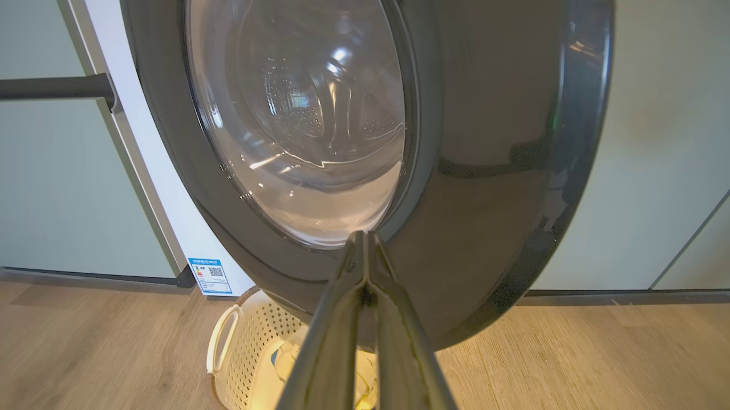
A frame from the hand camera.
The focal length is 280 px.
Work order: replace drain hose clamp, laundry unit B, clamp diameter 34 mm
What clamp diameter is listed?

34 mm

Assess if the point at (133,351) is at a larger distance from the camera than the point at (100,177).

yes

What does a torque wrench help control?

How tightly a bolt is turned

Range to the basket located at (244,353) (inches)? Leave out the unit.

18.9

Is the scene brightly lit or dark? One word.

Bright

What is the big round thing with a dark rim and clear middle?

A washing machine door

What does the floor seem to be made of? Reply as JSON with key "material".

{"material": "wood or wood-look laminate"}

